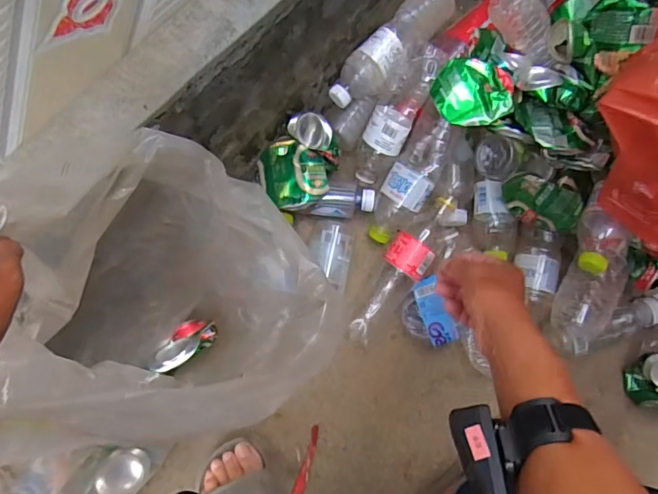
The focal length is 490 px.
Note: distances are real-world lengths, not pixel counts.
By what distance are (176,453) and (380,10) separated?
66.4 cm

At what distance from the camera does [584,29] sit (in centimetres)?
59.9

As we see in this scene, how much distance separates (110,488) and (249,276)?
342mm

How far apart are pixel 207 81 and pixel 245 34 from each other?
2.22 inches

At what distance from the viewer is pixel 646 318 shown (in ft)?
2.286

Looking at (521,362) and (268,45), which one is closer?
(521,362)

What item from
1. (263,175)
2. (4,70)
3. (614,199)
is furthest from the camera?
(263,175)

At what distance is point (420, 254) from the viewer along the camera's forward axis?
66.8cm

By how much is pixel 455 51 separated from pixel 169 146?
1.570 ft

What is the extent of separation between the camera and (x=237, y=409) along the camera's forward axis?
0.375 m

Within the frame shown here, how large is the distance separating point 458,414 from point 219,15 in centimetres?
40.9

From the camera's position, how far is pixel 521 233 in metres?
0.727

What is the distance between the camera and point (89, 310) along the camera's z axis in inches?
22.61

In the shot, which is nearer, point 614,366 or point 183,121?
point 183,121

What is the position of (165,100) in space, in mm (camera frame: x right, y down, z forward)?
(-145, -130, 443)

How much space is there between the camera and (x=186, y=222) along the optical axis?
535mm

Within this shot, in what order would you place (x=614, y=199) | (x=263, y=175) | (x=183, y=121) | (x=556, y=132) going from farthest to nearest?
(x=263, y=175) > (x=556, y=132) > (x=614, y=199) > (x=183, y=121)

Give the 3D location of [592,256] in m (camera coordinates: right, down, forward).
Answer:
(0.326, 0.012, 0.597)

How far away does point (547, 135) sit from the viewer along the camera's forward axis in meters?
0.604

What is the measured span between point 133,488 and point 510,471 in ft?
1.645

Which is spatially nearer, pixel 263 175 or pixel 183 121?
pixel 183 121

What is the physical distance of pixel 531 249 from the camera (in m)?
0.720

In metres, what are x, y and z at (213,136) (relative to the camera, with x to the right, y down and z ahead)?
(-0.130, -0.124, 0.559)
